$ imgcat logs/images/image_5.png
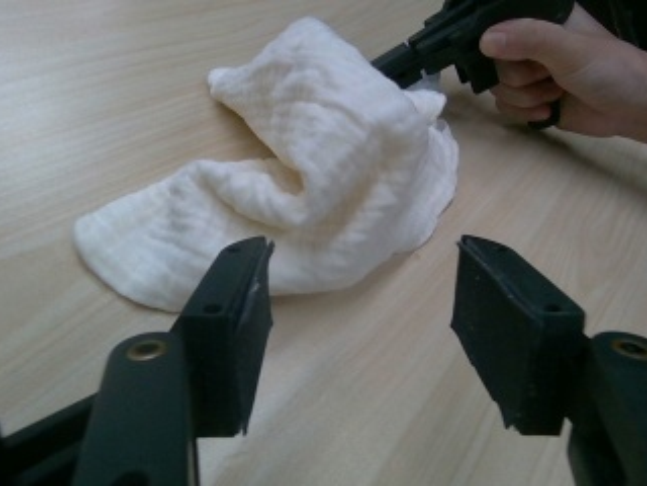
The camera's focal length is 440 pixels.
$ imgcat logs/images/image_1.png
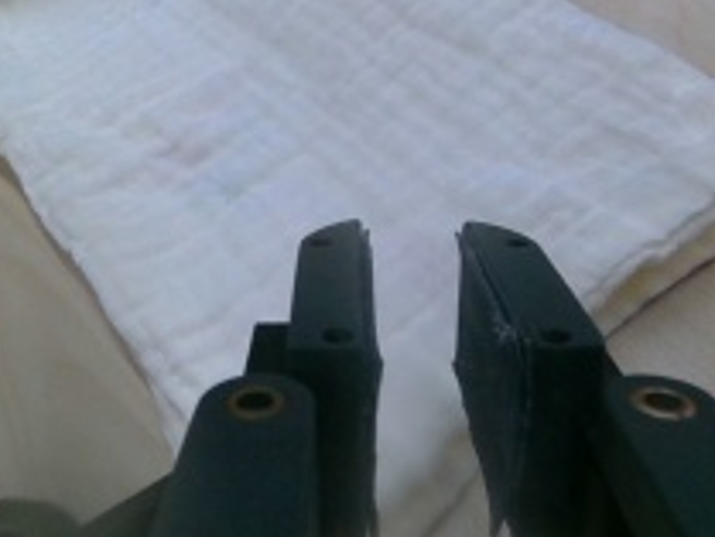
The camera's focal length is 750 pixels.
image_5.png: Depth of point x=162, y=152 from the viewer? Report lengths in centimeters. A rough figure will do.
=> 23 centimetres
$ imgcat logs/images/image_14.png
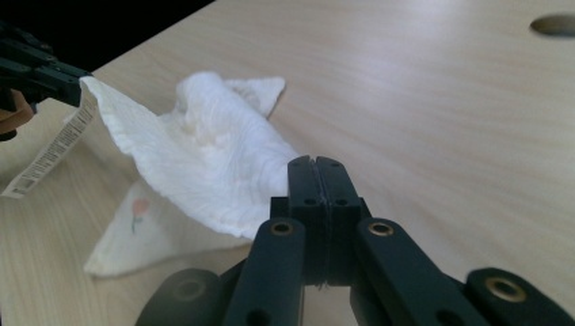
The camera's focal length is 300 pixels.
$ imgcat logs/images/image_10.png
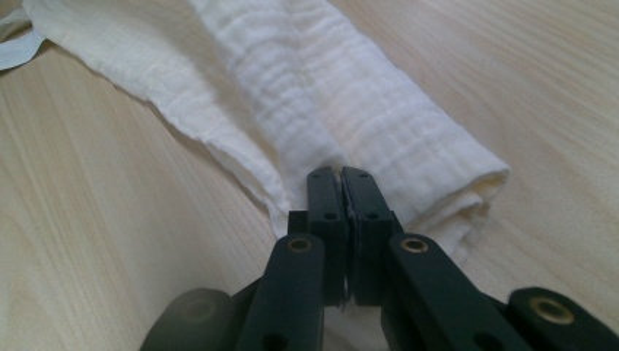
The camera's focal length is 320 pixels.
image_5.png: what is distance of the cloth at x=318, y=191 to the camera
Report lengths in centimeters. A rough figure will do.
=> 17 centimetres
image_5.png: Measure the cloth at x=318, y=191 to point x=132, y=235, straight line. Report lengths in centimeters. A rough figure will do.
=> 8 centimetres
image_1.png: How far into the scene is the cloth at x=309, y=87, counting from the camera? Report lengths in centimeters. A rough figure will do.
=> 20 centimetres
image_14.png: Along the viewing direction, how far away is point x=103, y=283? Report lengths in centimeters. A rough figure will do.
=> 21 centimetres
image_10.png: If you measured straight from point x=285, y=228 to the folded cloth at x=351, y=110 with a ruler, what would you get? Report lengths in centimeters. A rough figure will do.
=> 5 centimetres
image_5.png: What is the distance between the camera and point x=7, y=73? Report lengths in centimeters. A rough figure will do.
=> 24 centimetres
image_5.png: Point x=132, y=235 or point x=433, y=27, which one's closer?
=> Point x=132, y=235
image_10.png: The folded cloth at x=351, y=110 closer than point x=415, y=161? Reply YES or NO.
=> NO
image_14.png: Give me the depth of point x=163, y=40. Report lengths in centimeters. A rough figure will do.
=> 51 centimetres
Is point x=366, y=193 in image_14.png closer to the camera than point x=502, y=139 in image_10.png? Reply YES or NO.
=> NO
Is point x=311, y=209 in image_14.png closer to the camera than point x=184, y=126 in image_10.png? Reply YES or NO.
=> YES
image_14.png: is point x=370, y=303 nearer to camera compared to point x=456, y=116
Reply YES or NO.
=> YES
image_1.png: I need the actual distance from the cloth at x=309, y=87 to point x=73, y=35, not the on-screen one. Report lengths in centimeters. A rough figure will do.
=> 9 centimetres
